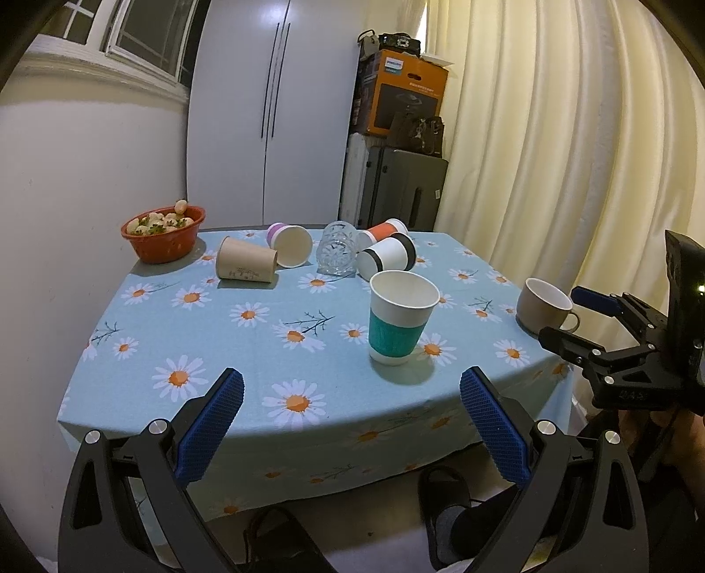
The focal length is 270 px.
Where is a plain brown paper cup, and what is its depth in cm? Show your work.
Position in the image: (247, 265)
Opposite edges: (243, 280), (249, 242)
Apparent size = sqrt((249 - 243)**2 + (280 - 242)**2) = 38 px
Physical size ~ 5.8 cm
Depth = focal length * physical size / apparent size = 270 * 5.8 / 38 = 41.2 cm
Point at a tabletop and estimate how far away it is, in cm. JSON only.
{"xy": [247, 352], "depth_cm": 29.1}
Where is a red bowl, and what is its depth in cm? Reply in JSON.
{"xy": [164, 240], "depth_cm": 38.6}
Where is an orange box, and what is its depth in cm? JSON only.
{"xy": [407, 97], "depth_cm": 121.3}
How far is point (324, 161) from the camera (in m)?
1.581
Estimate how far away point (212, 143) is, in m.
1.282
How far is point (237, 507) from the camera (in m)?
0.287
